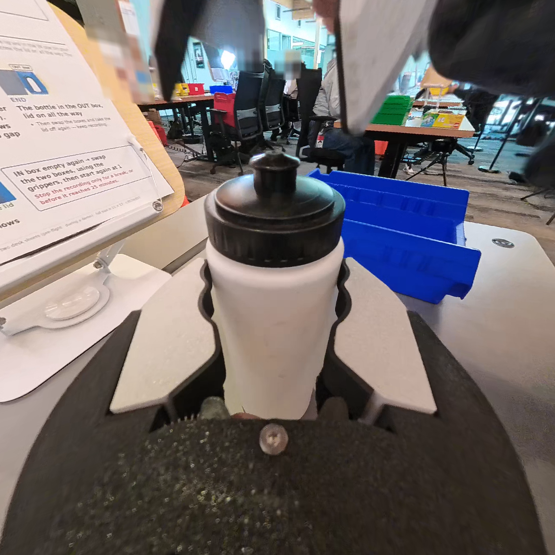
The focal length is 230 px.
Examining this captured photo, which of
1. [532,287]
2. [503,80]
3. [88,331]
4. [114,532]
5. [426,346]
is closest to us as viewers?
[114,532]

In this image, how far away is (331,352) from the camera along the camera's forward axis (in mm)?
72

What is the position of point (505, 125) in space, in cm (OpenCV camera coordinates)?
(400.1, -267.5, 409.3)

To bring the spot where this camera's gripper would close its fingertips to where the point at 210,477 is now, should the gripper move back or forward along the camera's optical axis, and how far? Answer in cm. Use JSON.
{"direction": "back", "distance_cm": 9.9}

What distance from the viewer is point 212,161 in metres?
3.332

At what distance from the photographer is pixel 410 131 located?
4.333 feet

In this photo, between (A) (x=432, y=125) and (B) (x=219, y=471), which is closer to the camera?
(B) (x=219, y=471)

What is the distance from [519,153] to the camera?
367.2 cm

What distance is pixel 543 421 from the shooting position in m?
0.219

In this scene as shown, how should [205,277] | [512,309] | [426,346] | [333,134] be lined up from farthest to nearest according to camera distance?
[333,134], [512,309], [205,277], [426,346]

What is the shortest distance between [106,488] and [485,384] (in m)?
0.331

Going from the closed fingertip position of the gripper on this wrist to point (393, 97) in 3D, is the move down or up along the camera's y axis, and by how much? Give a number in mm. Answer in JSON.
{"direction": "up", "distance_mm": 988}

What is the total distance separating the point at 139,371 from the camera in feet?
0.218

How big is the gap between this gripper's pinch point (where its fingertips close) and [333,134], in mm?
2119

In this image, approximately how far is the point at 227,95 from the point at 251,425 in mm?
3094

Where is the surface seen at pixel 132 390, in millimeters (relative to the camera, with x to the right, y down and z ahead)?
(-39, 30, 62)

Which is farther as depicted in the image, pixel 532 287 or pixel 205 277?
pixel 532 287

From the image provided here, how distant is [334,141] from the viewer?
1.885m

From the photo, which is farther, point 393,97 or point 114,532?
point 393,97

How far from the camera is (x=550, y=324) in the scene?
1.003 ft

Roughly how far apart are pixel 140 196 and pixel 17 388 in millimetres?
238

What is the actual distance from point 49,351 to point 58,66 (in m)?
0.308

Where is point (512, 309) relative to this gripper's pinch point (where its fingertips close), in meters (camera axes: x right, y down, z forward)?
(0.332, 0.054, 0.184)

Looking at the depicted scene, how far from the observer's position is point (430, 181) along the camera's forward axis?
2.712 metres

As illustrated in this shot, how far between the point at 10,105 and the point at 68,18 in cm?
13.8

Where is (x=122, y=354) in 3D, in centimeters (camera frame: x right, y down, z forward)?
(-4.8, 2.4, 7.2)

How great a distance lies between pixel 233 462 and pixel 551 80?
225 mm
